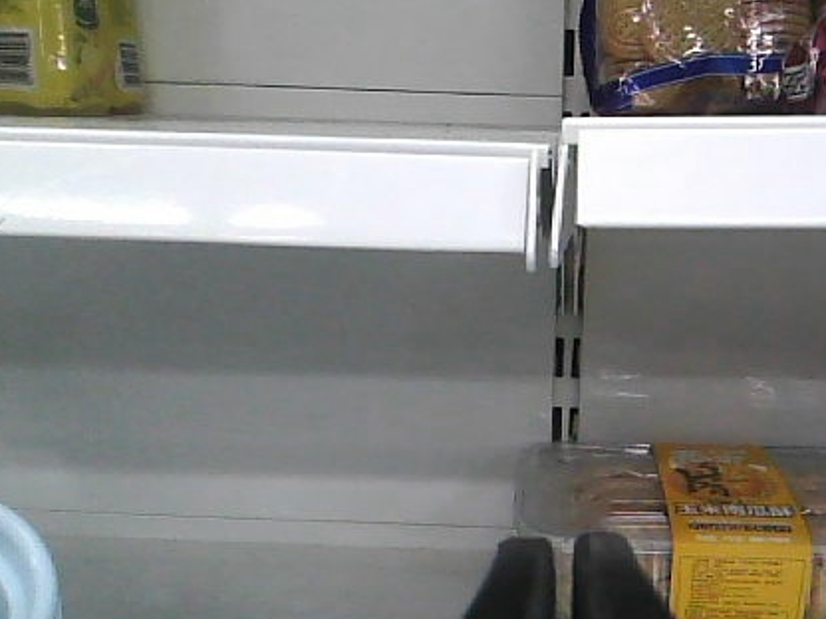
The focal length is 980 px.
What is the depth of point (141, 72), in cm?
60.7
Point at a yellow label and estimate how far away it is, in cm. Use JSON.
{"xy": [741, 532], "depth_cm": 52.3}
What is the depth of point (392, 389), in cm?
67.8
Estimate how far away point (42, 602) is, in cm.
33.7
